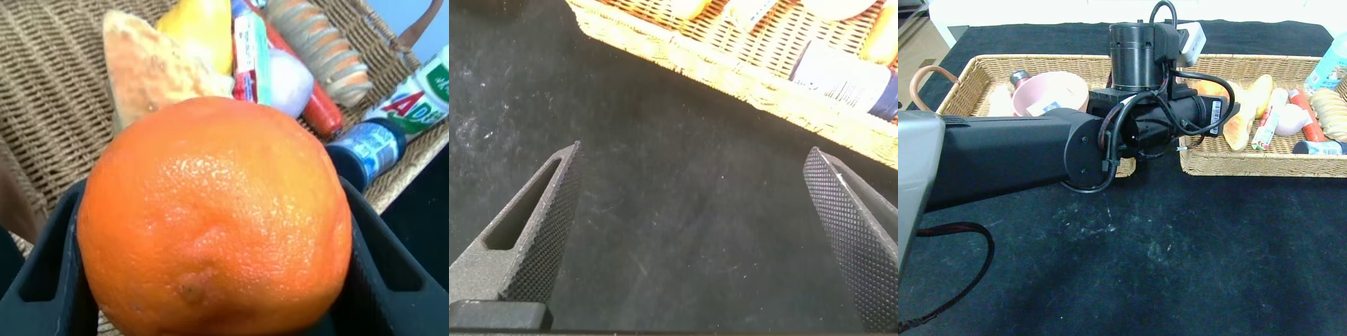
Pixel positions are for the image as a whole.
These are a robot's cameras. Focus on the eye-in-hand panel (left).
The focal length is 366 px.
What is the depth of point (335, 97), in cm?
35.8
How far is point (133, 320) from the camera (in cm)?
7.8
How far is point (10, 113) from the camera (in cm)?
22.8
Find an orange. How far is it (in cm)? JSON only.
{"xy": [214, 227], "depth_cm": 7.0}
